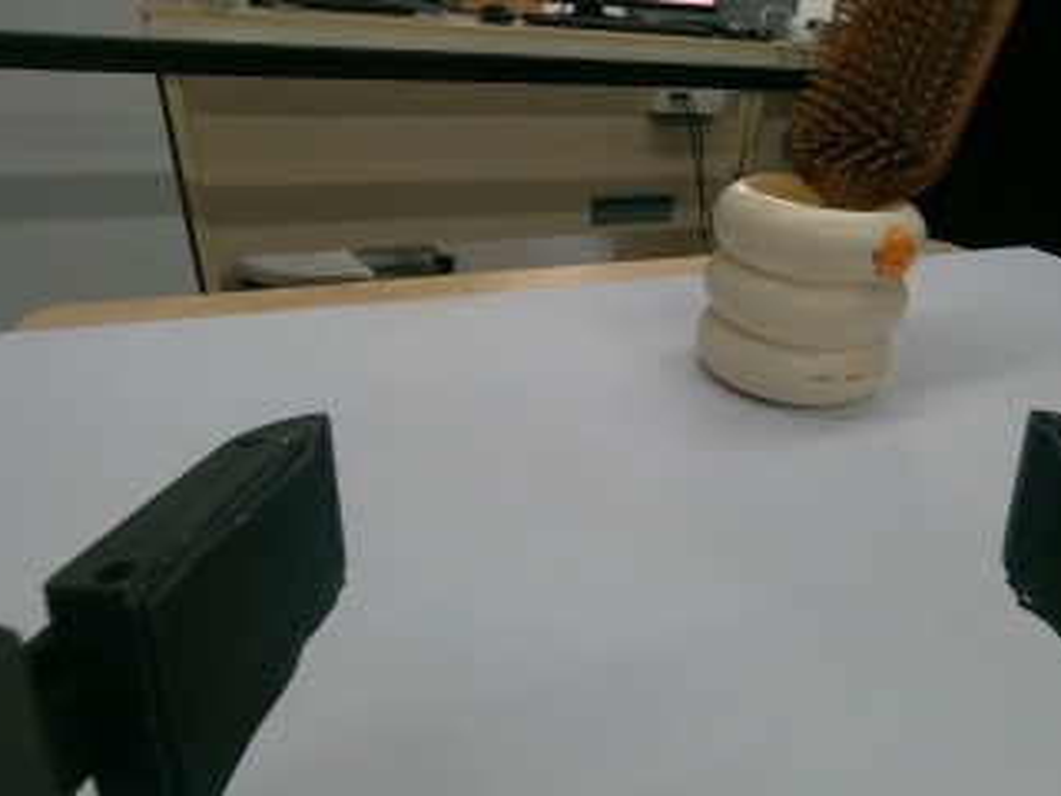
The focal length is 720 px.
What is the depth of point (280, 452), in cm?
7.9
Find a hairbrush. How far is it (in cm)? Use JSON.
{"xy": [900, 74], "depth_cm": 34.1}
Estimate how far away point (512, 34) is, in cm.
134.7
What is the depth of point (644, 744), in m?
0.19
